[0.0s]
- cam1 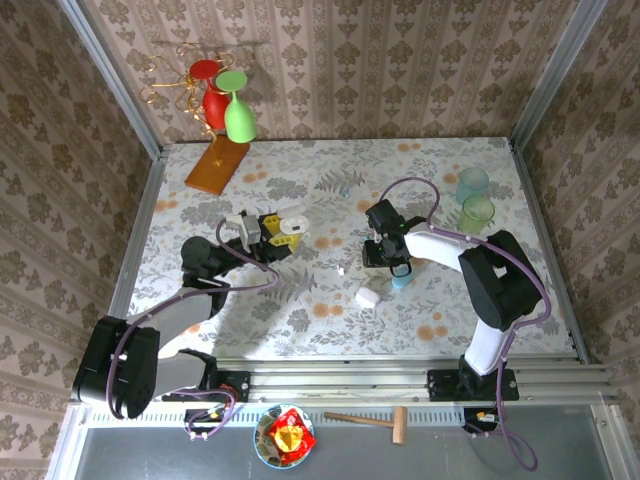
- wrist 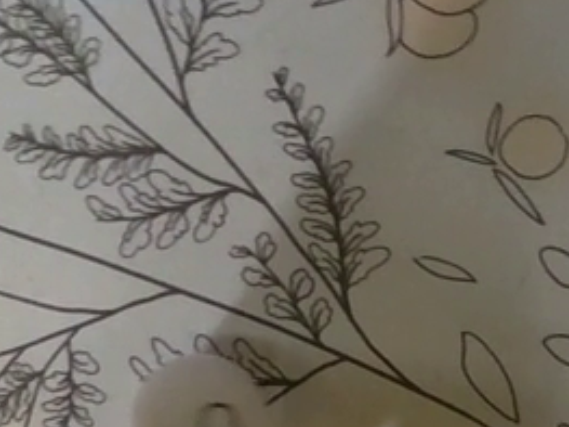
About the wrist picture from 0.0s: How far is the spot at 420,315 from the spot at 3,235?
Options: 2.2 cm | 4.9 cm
4.9 cm
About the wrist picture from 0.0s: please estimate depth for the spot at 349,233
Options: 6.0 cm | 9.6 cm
9.6 cm
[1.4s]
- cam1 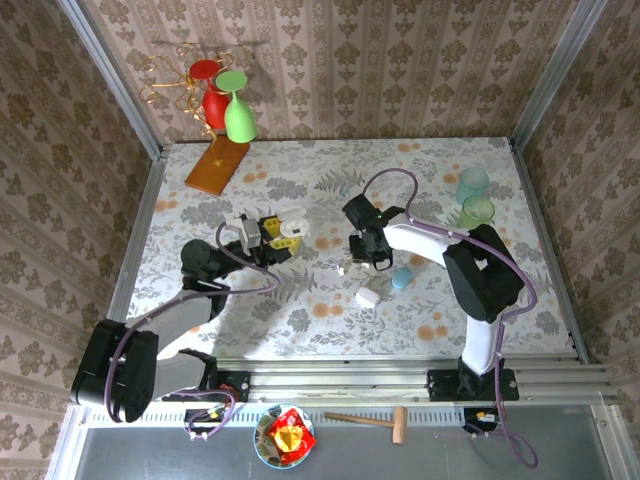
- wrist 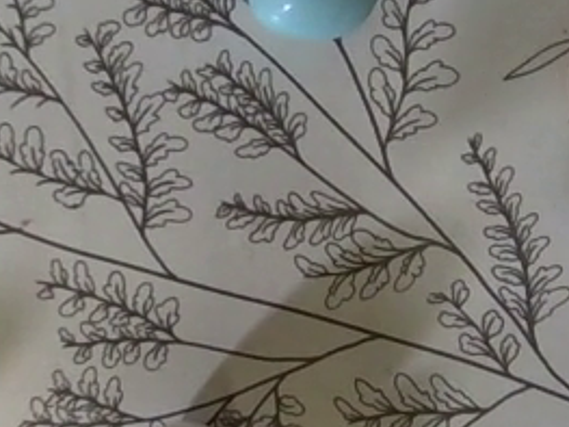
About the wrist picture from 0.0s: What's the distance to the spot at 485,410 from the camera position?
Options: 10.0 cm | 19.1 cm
10.0 cm
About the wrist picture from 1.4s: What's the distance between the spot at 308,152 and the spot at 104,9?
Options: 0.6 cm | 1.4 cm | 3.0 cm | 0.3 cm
3.0 cm
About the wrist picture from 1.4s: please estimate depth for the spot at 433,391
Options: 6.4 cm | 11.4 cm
11.4 cm
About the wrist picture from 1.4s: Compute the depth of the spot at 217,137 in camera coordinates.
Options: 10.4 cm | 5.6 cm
10.4 cm
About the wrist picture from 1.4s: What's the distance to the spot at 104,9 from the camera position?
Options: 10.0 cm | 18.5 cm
10.0 cm
